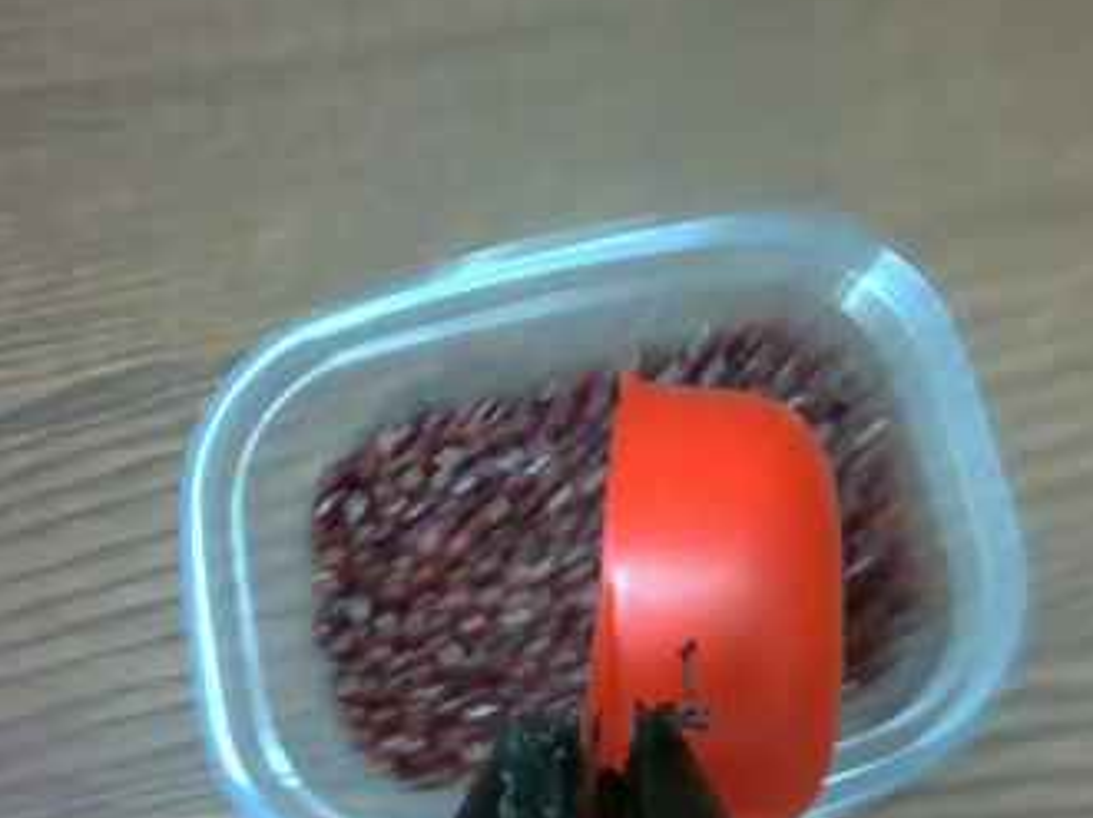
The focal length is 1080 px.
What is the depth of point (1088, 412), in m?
0.28
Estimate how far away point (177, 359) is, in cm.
30.0
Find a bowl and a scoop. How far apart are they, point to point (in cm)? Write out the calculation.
Bowl: pixel (544, 306), depth ~ 22.8 cm
Scoop: pixel (720, 528), depth ~ 12.7 cm
Offset across the image ~ 4.3 cm
Depth offset = 22.8 - 12.7 = 10.1 cm
Distance = sqrt(offset across the image**2 + depth offset**2) = sqrt(4.3**2 + 10.1**2) = 11.0 cm
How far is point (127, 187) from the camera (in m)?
0.32
